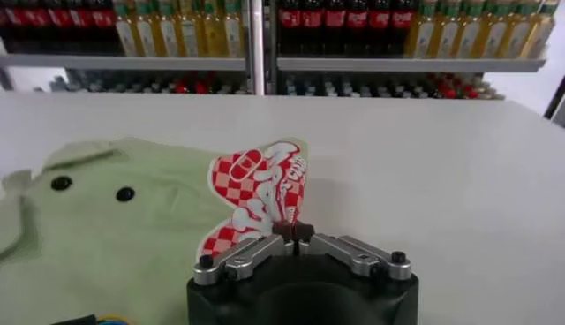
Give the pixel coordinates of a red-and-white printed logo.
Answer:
(261, 194)

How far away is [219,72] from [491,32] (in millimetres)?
984

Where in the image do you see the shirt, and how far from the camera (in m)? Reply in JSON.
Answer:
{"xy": [115, 230], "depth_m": 0.237}

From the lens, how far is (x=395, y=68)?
974 mm

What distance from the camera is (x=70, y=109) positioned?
0.45m

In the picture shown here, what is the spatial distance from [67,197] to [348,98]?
40.9 centimetres

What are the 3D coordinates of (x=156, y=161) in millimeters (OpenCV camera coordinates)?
(-136, -3, 304)

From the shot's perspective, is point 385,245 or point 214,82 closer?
point 385,245

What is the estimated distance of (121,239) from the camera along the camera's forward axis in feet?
0.75

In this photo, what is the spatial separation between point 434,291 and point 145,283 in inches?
7.87

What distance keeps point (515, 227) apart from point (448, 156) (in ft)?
0.37

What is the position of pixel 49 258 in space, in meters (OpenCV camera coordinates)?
(-0.177, 0.071, 0.215)

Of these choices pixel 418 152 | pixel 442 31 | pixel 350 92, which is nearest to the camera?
pixel 418 152

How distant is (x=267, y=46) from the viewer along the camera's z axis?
2.868 ft

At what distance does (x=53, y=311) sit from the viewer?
18.5 cm

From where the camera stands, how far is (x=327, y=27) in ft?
3.10

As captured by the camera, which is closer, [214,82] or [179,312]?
[179,312]

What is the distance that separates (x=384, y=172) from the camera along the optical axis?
12.35 inches

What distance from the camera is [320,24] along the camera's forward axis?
94.5 cm
